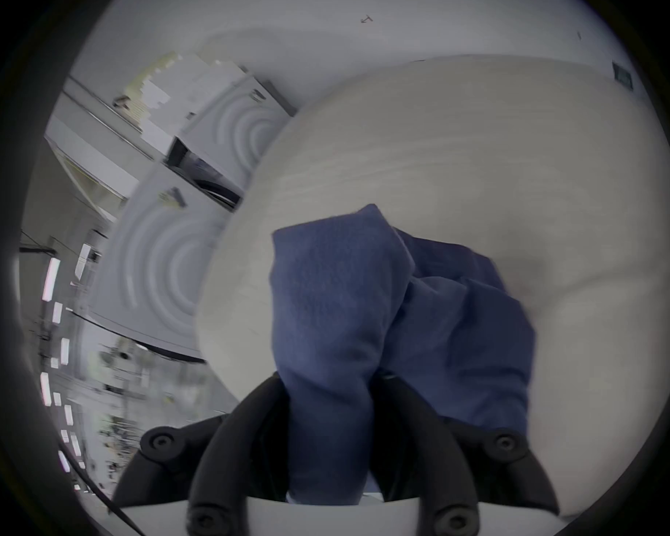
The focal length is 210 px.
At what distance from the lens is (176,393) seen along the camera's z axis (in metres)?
1.405

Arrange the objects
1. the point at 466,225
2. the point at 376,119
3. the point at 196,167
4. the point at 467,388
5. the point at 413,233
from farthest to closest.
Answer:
the point at 196,167 → the point at 376,119 → the point at 413,233 → the point at 466,225 → the point at 467,388

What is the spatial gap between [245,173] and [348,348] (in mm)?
875

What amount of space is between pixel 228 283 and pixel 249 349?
0.193 metres

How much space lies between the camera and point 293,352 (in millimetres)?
81

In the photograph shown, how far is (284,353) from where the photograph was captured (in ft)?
0.272

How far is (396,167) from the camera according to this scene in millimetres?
271

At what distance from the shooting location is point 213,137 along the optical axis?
61.3 centimetres

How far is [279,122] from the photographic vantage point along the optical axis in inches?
33.90

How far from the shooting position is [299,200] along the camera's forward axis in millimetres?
380

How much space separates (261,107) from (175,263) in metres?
0.810

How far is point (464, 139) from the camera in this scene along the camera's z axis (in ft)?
0.727

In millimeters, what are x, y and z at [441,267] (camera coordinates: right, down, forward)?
(95, -1, 171)

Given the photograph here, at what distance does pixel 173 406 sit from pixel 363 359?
8.229 feet

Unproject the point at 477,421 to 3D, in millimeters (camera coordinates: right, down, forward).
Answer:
(107, 113, 101)

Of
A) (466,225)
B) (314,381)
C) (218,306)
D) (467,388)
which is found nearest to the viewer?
(314,381)

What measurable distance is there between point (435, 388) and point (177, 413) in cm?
238.8

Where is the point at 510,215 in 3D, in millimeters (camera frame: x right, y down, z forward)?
(178, -55, 157)

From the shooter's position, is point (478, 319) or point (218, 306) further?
point (218, 306)

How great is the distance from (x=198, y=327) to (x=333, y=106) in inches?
31.12

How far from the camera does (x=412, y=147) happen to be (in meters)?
0.271

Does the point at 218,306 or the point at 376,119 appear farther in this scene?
the point at 218,306

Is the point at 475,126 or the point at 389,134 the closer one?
the point at 475,126
